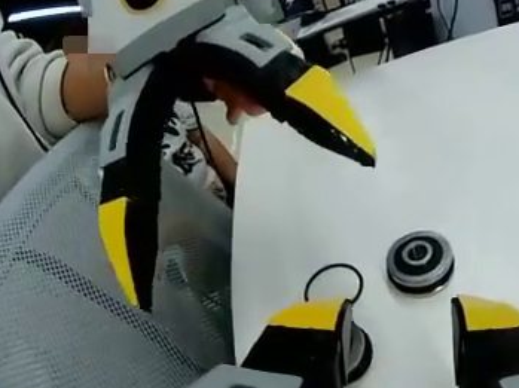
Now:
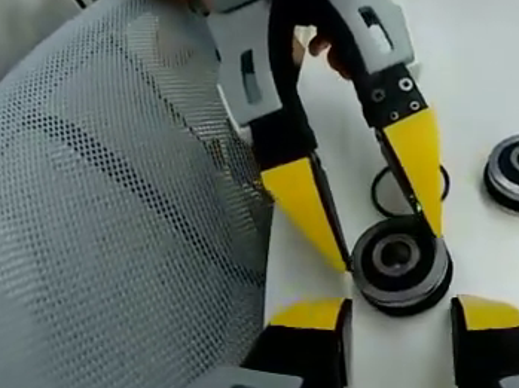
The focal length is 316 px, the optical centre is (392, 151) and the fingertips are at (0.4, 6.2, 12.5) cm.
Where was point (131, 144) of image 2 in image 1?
[111, 278]
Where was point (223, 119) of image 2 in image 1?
[178, 246]
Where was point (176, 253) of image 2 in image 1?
[161, 363]
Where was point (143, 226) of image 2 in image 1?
[132, 343]
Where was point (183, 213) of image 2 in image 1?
[161, 330]
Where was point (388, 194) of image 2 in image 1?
[319, 295]
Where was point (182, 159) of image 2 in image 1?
[152, 285]
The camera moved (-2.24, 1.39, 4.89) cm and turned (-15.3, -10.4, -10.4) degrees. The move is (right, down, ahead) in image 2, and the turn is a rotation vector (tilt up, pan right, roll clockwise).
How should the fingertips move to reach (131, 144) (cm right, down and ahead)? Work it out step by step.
Same point in image 1: (111, 278)
Lens distortion: too large to triangulate
Estimated depth ~ 14.9 cm
Right of the camera ~ -16.5 cm
Down from the camera ~ -0.4 cm
From the fingertips = (right, down, depth) - fingertips = (-16.5, -0.4, 14.9) - (0.4, 6.2, 12.5) = (-16.9, -6.6, 2.4) cm
If I closed now, would that point be between the fingertips? no
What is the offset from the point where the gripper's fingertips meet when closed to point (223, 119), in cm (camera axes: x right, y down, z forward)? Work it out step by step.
Same point in image 1: (178, 246)
Lens distortion: too large to triangulate
Estimated depth ~ 24.7 cm
Right of the camera ~ -14.7 cm
Down from the camera ~ -2.8 cm
From the fingertips = (right, down, depth) - fingertips = (-14.7, -2.8, 24.7) - (0.4, 6.2, 12.5) = (-15.1, -9.0, 12.2) cm
If I closed now, would that point be between the fingertips? no
